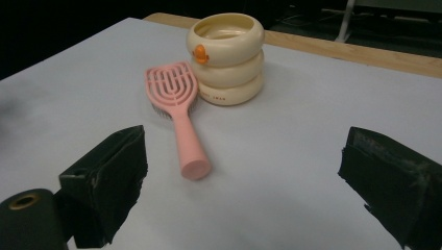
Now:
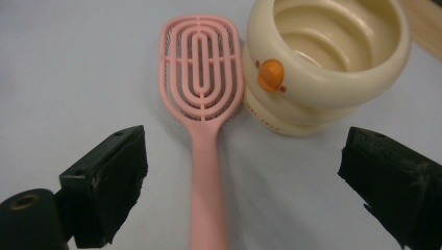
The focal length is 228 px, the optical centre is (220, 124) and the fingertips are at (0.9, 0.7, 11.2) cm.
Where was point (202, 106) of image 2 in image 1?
[175, 98]
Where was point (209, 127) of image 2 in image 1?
[181, 107]
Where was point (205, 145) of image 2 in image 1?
[181, 118]
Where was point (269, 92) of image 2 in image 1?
[203, 65]
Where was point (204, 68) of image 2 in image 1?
[172, 82]
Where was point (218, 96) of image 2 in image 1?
[183, 91]
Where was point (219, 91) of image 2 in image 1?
[183, 89]
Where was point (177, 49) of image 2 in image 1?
[155, 77]
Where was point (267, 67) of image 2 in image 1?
[197, 50]
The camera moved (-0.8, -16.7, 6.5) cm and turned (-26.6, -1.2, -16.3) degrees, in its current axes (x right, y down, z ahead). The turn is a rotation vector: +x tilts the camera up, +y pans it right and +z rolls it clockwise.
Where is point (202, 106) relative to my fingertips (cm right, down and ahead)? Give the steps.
Match in image 1: (175, 98)
Lens distortion: small
Without the rotation = (175, 98) rotated by (26.6, 1.2, 16.3) degrees = (200, -37)
Disparity in y = -37 − 106 = -143 px
Pixels from centre = -37 − 124 = -161 px
Depth = (focal length × move down − pixels from centre × move ahead) ÷ disparity = (228 × (-16.7) − (-161) × 6.5) ÷ (-143) = (-3807.6 − (-1046.5)) ÷ (-143) = -2761.1 ÷ (-143) = 19.3 cm
Right of the camera = (x − centre x) × depth ÷ focal length = (202 − 220) × 19.3 ÷ 228 = -1.5 cm
Down from the camera = (y − centre y) × depth ÷ focal length = (106 − 124) × 19.3 ÷ 228 = -1.5 cm
Offset = (right, down, depth) − fingertips = (-1.5, -1.5, 19.3) − (0.9, 0.7, 11.2) = (-2.4, -2.2, 8.1) cm
If I closed now, would that point be between the fingertips? no
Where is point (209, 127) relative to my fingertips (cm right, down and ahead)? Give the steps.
Match in image 1: (181, 107)
Lens distortion: small
Without the rotation = (181, 107) rotated by (26.6, 1.2, 16.3) degrees = (204, -23)
Disparity in y = -23 − 127 = -150 px
Pixels from centre = -23 − 124 = -147 px
Depth = (focal length × move down − pixels from centre × move ahead) ÷ disparity = (228 × (-16.7) − (-147) × 6.5) ÷ (-150) = (-3807.6 − (-955.5)) ÷ (-150) = -2852.1 ÷ (-150) = 19.0 cm
Right of the camera = (x − centre x) × depth ÷ focal length = (209 − 220) × 19.0 ÷ 228 = -0.9 cm
Down from the camera = (y − centre y) × depth ÷ focal length = (127 − 124) × 19.0 ÷ 228 = 0.2 cm
Offset = (right, down, depth) − fingertips = (-0.9, 0.2, 19.0) − (0.9, 0.7, 11.2) = (-1.8, -0.5, 7.8) cm
If I closed now, would that point be between the fingertips? no
